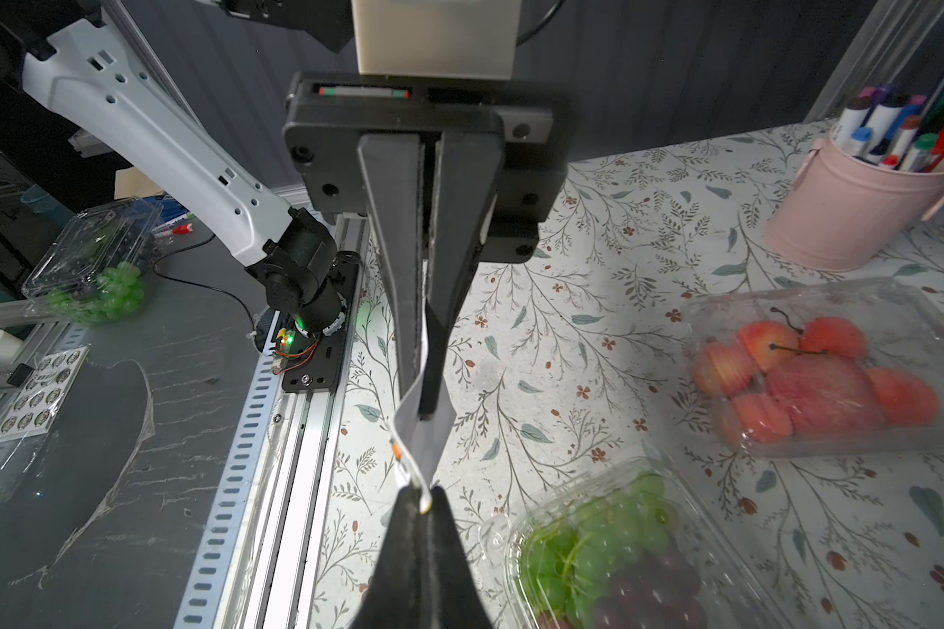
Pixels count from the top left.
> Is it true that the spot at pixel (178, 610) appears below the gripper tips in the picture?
yes
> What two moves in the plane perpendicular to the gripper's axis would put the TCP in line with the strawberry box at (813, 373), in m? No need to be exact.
right: 0.30 m / down: 0.08 m
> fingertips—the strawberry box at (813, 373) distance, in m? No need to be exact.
0.35 m
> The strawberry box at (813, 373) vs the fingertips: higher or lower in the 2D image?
higher
